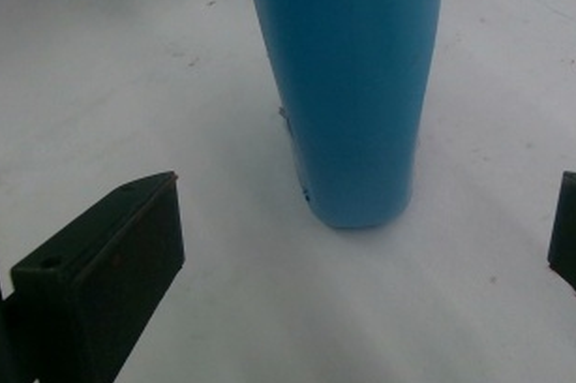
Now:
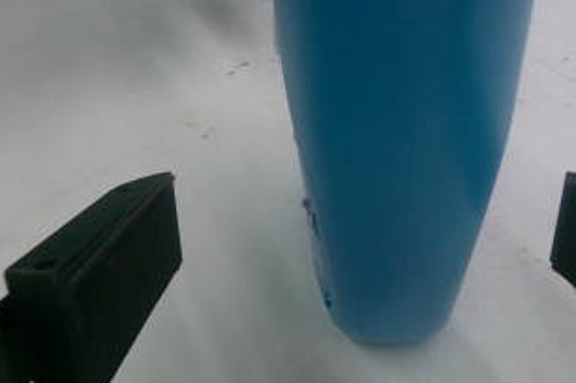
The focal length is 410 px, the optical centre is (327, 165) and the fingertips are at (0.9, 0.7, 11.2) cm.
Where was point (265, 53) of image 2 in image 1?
out of view
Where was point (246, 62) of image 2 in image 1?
out of view
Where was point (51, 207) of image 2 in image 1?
[59, 138]
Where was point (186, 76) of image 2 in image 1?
[166, 8]
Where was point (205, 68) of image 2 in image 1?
[183, 0]
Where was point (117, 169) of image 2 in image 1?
[113, 99]
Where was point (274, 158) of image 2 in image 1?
[257, 81]
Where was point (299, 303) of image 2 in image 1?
[283, 201]
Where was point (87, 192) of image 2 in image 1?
[89, 120]
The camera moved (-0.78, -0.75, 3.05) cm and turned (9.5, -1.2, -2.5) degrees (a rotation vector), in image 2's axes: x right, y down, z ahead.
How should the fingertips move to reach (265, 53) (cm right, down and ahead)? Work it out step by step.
Same point in image 1: out of view, so can't triangulate
Depth ≈ 33.4 cm
Right of the camera = (x - centre x) * depth / focal length = (265 - 327) * 33.4 / 410 = -5.1 cm
Down from the camera = (y - centre y) * depth / focal length = (53 - 165) * 33.4 / 410 = -9.1 cm
Offset = (right, down, depth) - fingertips = (-5.1, -9.1, 33.4) - (0.9, 0.7, 11.2) = (-6.0, -9.8, 22.2) cm
If I closed now, would that point be between the fingertips? no
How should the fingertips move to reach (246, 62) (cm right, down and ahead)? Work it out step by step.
Same point in image 1: out of view, so can't triangulate
Depth ≈ 32.8 cm
Right of the camera = (x - centre x) * depth / focal length = (246 - 327) * 32.8 / 410 = -6.5 cm
Down from the camera = (y - centre y) * depth / focal length = (62 - 165) * 32.8 / 410 = -8.2 cm
Offset = (right, down, depth) - fingertips = (-6.5, -8.2, 32.8) - (0.9, 0.7, 11.2) = (-7.4, -8.9, 21.6) cm
If I closed now, would that point be between the fingertips? no
